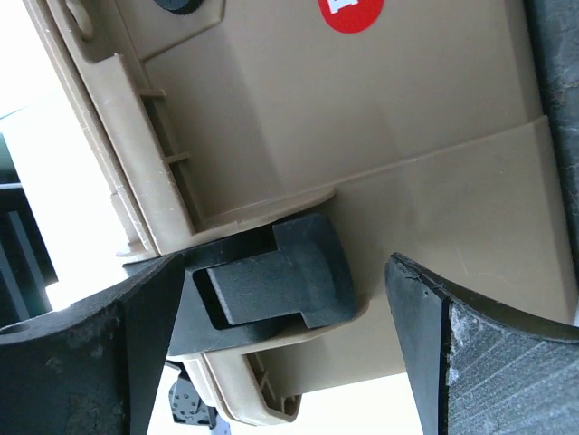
Compute the distance along the gripper's forward axis from the finger tips to the red oval label at (346, 15). Roughly is fine.

0.07 meters along the approach axis.

side-to-side offset of the red oval label at (346, 15) from fingertips
Roughly is fine.

Looks like 0.03 meters to the right.

